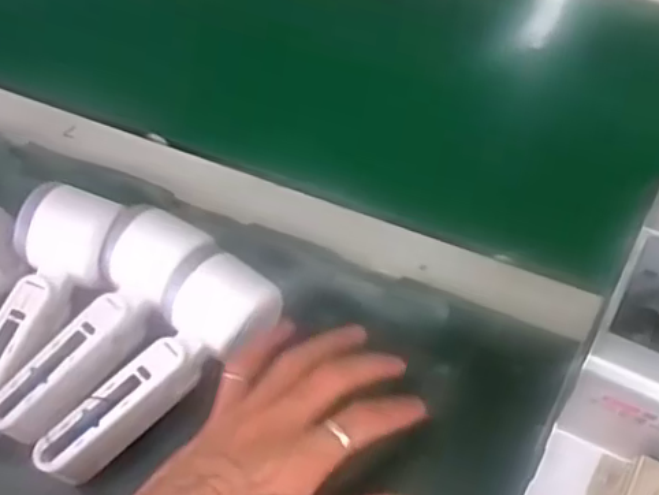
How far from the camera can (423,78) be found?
1.315m

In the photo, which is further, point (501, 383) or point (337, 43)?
point (337, 43)

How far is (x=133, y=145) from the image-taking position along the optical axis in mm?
610

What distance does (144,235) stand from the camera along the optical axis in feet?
1.617

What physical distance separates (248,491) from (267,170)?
844mm

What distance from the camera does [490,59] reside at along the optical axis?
133.4cm

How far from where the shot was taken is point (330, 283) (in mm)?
524

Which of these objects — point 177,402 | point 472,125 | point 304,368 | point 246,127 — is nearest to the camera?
point 304,368

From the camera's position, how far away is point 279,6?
1.157 m

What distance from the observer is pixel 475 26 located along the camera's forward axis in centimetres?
131.5

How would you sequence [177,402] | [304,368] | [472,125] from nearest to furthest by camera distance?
[304,368] → [177,402] → [472,125]

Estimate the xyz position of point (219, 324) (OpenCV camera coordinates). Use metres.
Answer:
(-0.067, 0.049, 0.487)

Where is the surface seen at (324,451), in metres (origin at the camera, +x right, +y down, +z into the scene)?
(-0.002, 0.108, 0.401)

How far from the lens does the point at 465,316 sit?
50.4 cm

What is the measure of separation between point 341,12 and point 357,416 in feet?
2.999

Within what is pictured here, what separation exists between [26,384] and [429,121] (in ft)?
3.195

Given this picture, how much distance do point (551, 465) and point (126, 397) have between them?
24.3cm

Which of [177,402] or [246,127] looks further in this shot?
[246,127]

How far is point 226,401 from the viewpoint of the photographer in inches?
17.48

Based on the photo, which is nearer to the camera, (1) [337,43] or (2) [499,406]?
(2) [499,406]

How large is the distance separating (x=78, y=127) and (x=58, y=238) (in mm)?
152

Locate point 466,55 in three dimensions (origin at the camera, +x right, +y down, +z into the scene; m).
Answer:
(0.235, -0.320, 1.323)

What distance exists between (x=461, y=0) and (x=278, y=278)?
91.8cm
